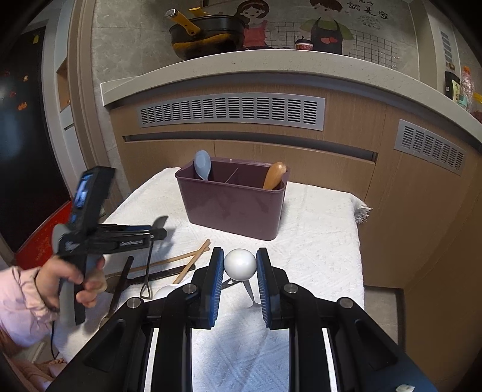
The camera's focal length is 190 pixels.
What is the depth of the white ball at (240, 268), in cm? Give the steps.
Real size ≈ 2.0 cm
Opposite edges: (240, 248), (240, 281)
Apparent size = 281 - 248 = 33 px
Depth = focal length * real size / apparent size = 190 * 2.0 / 33 = 11.5 cm
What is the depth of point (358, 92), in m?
0.292
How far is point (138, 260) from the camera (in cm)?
28.6
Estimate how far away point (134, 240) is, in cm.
21.2
